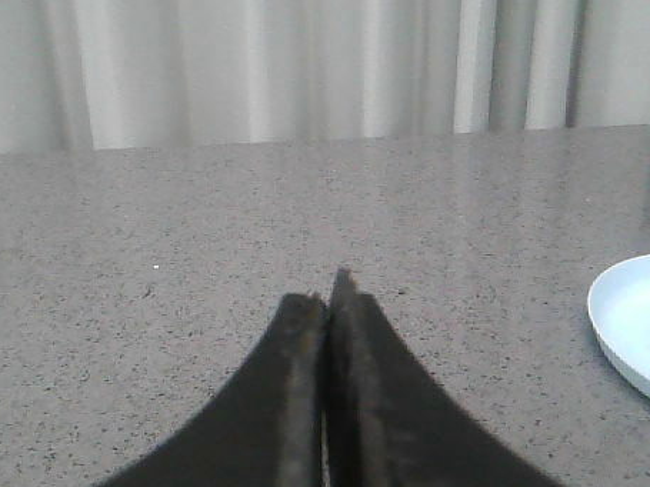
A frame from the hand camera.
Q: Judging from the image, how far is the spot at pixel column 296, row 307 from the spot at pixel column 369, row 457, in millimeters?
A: 41 mm
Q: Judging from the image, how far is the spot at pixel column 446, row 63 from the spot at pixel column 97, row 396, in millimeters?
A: 537 mm
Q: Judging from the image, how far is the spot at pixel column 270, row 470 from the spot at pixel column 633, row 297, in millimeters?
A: 459 mm
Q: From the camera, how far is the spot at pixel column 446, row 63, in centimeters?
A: 77.8 cm
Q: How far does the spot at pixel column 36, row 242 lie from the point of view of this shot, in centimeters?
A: 59.1 cm
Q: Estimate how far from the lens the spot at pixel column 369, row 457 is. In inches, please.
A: 3.1 in
